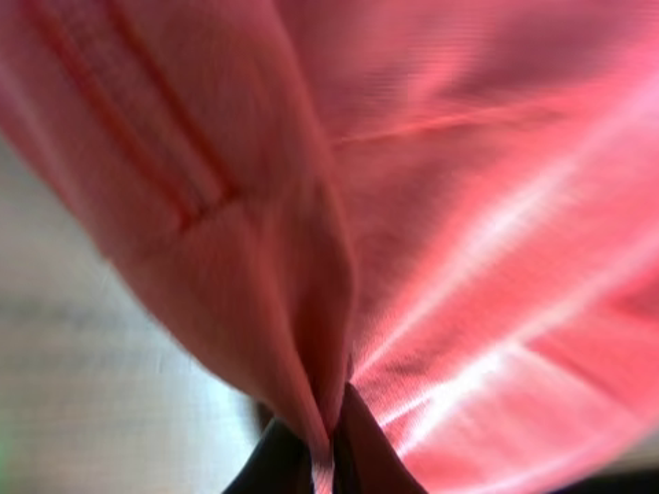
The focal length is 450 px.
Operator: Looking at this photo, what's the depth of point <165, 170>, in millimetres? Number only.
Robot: 82
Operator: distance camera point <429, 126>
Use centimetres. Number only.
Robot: 8.8
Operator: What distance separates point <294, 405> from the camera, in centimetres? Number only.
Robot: 8.0
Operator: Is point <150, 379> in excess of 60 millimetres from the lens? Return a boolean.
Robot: true
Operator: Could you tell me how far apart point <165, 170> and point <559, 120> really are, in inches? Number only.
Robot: 3.1
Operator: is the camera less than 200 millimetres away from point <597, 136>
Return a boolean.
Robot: true
